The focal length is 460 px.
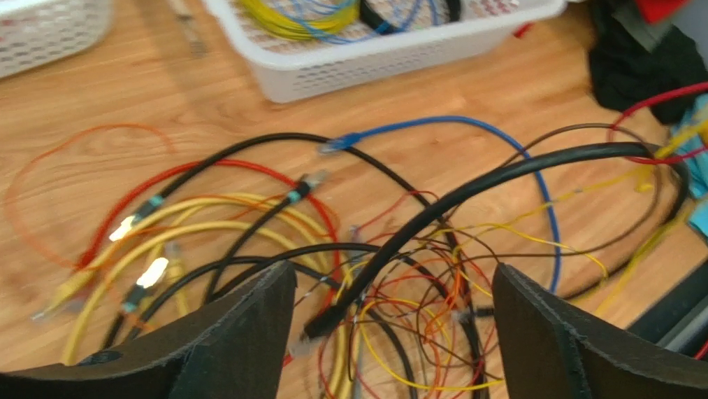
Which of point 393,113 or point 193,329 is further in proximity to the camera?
point 393,113

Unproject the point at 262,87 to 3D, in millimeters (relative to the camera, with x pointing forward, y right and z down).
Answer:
(419, -81, -100)

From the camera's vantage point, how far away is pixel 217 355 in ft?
0.28

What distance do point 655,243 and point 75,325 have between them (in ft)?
1.82

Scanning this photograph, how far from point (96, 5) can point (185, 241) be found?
20.1 centimetres

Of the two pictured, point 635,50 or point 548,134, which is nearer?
point 548,134

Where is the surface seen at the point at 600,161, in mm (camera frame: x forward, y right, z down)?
(512, 291, -45)

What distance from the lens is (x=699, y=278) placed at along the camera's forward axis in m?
0.48

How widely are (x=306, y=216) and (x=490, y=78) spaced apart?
28.8 cm

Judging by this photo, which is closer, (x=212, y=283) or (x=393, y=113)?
(x=212, y=283)

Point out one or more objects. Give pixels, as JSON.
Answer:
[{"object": "thick black cord", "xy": [488, 184]}]

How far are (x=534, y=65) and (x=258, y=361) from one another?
1.813 feet

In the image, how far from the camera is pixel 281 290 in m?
0.13

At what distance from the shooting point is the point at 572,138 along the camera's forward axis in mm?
518

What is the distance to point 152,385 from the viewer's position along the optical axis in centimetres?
6.4

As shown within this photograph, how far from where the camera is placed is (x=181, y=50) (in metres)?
0.45

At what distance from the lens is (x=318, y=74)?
15.65 inches

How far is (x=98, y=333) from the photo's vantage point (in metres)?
0.33
